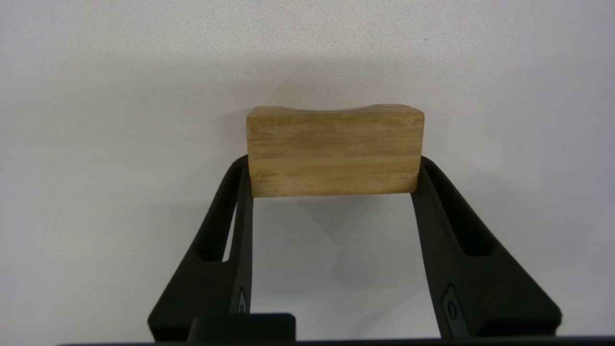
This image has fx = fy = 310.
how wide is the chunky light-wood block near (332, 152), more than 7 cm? Nope.
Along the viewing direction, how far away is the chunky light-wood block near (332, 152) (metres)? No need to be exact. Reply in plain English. Seen from the camera, the chunky light-wood block near (332, 152) lies at a depth of 0.11 m.
